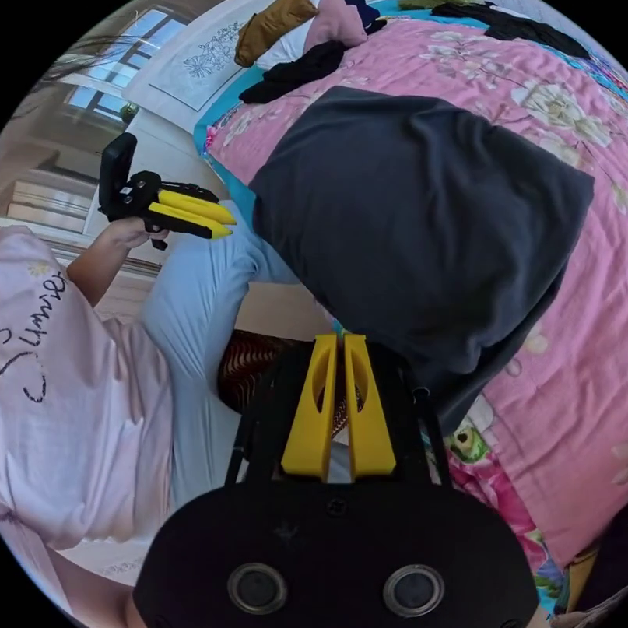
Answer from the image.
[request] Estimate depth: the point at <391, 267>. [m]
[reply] approximately 0.193 m
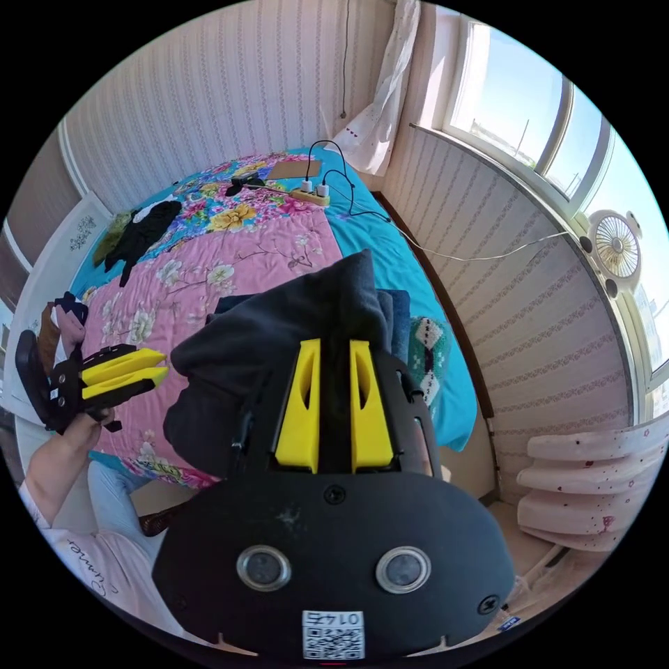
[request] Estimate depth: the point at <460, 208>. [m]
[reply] approximately 0.753 m
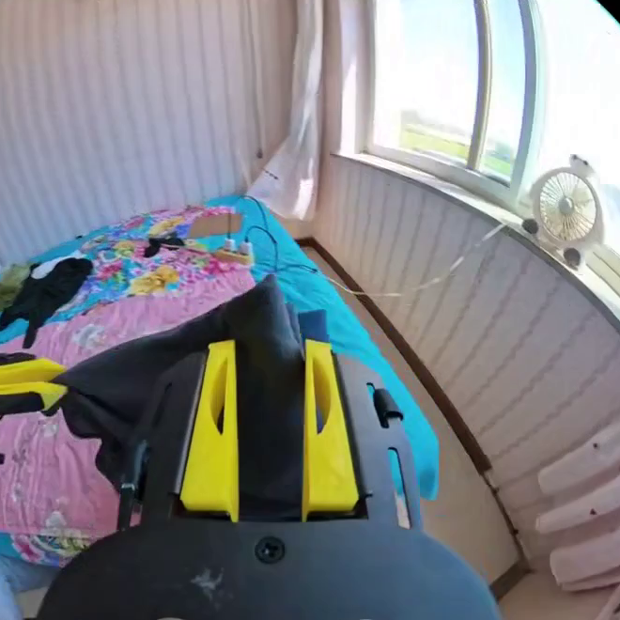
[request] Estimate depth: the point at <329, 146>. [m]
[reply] approximately 1.578 m
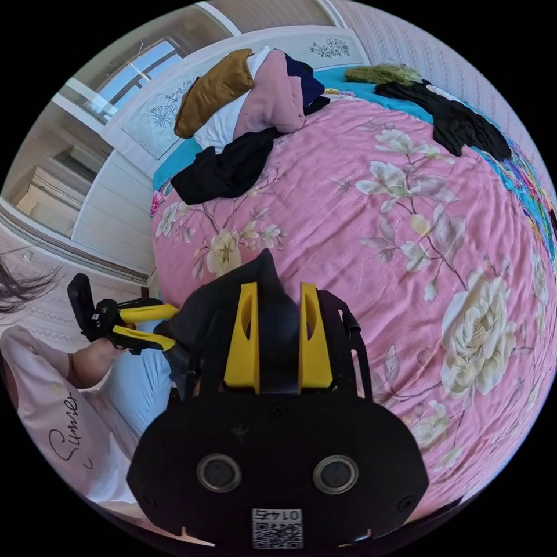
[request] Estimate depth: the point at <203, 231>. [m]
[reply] approximately 0.288 m
